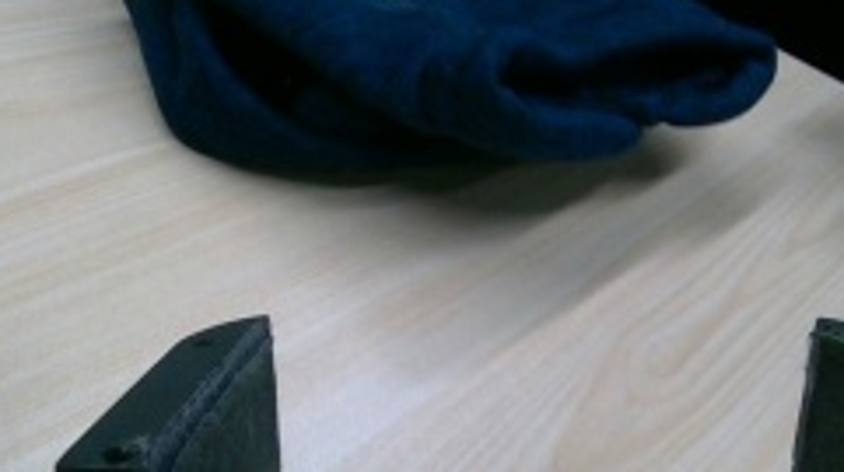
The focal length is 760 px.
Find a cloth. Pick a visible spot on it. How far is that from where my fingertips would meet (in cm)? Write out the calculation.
Where the fingertips would meet: pixel (541, 361), depth ≈ 11.2 cm
Cloth: pixel (393, 29), depth ≈ 20.9 cm
Forward = object depth - fingertip depth = 20.9 - 11.2 = 9.7 cm
Right of the fingertips ≈ -3.1 cm
Down from the fingertips ≈ -8.6 cm
Total distance = √(forward² + right² + down²) = √(9.7² + (-3.1)² + (-8.6)²) = 13.3 cm
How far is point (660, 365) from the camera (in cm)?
21.5
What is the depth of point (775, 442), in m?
0.20
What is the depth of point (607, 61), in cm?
23.3
